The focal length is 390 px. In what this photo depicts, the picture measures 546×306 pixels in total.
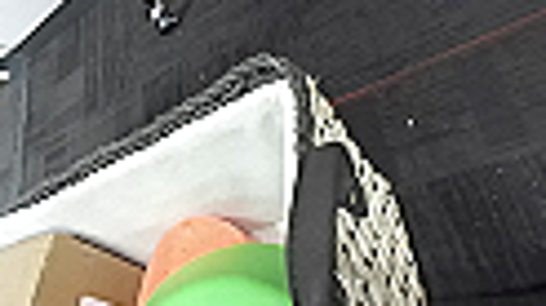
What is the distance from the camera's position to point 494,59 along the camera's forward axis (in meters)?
0.788

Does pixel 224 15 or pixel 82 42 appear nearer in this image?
pixel 224 15

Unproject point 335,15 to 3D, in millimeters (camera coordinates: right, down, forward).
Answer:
(159, -357, 1022)

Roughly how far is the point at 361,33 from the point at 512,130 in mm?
405

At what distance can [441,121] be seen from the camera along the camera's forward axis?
2.647 ft

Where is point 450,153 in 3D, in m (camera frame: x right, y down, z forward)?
(0.346, 0.000, 0.782)

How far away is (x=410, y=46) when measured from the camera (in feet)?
2.911

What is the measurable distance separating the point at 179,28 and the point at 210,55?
0.728 ft

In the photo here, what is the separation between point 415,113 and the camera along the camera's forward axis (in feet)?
2.761

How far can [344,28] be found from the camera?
99.6cm

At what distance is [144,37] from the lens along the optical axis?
58.01 inches

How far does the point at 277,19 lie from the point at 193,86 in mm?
339

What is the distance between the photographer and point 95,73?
1.602m

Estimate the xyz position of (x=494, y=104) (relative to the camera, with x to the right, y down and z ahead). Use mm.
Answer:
(420, -93, 765)

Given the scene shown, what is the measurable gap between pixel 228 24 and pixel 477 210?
88.7cm

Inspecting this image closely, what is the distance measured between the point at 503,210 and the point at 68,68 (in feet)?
5.815

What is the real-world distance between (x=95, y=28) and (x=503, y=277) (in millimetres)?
1754

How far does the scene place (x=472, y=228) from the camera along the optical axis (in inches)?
28.49

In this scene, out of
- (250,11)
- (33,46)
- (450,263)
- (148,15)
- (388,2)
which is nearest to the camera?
(450,263)

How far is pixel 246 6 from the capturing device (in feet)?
3.980

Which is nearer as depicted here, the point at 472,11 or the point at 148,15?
the point at 472,11

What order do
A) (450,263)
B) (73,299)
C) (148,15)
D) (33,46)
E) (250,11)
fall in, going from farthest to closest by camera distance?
(33,46)
(148,15)
(250,11)
(450,263)
(73,299)

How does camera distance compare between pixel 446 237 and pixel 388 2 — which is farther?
pixel 388 2
